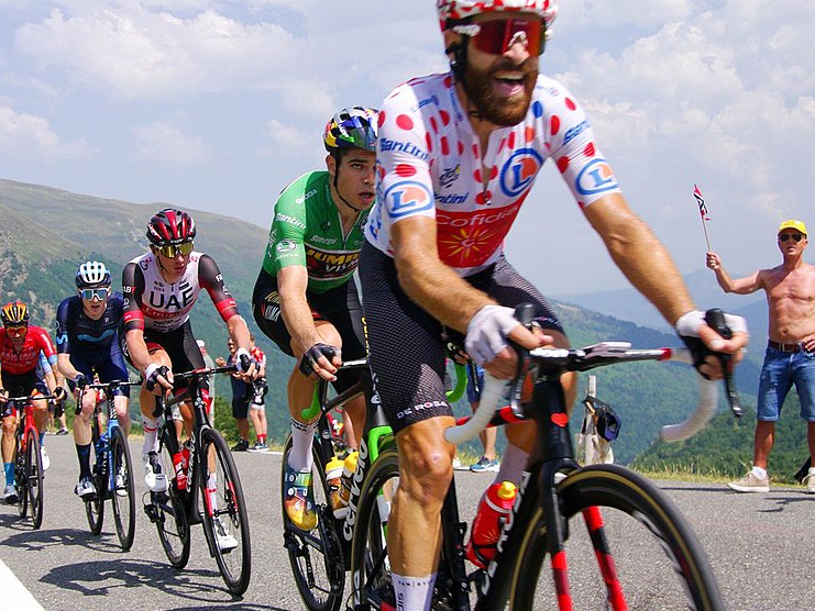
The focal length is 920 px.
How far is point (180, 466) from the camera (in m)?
6.484
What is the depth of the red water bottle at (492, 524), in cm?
277.1
